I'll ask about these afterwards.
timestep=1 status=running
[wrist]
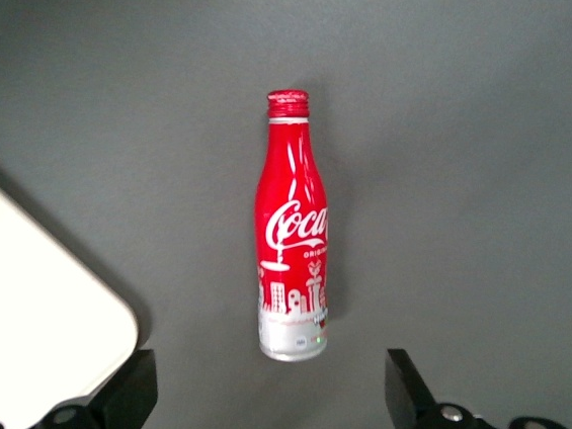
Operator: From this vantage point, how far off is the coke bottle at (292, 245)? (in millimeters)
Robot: 254 millimeters
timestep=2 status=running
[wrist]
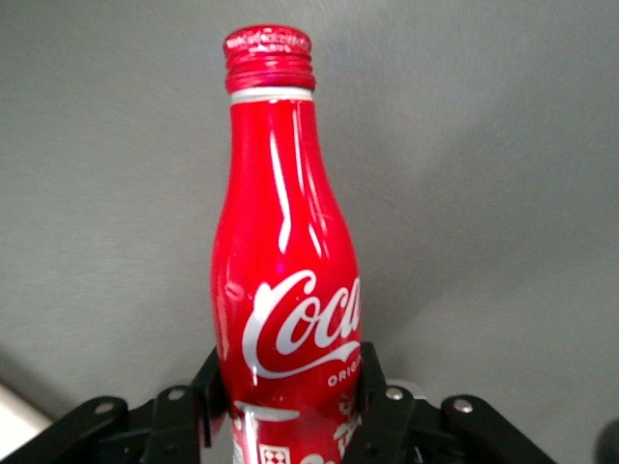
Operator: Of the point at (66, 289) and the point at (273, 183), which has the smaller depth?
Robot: the point at (273, 183)
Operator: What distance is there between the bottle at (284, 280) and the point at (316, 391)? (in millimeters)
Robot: 37 millimeters
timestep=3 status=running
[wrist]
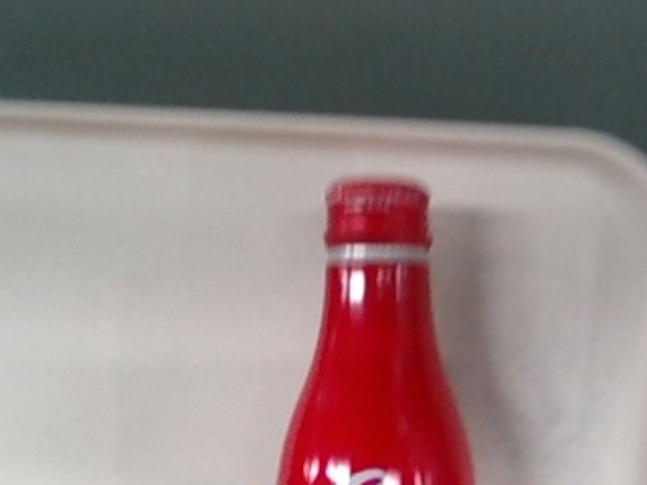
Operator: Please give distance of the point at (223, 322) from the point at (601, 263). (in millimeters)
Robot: 119 millimeters
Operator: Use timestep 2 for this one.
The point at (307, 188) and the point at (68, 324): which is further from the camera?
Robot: the point at (68, 324)
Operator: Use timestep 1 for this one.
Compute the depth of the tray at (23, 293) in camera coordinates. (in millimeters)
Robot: 303 millimeters
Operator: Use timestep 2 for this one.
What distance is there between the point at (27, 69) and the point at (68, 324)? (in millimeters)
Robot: 121 millimeters
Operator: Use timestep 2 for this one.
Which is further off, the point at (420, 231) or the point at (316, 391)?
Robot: the point at (420, 231)
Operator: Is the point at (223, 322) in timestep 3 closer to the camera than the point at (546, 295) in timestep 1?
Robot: yes
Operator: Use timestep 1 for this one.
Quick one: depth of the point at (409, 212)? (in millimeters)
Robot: 304 millimeters
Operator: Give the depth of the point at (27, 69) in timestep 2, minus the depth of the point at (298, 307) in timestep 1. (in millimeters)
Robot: -99 millimeters
